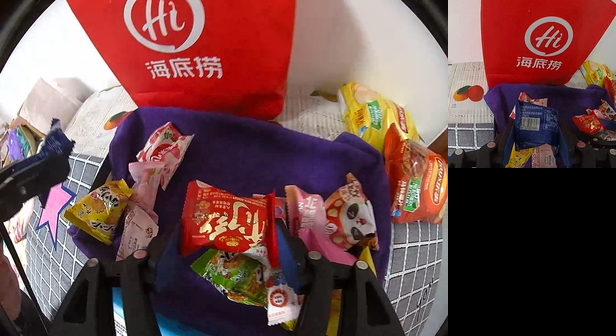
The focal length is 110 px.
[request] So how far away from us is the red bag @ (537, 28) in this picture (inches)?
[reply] About 6.4 inches
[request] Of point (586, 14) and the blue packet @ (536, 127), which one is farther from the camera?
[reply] Point (586, 14)
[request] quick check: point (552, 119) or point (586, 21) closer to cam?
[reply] Point (552, 119)
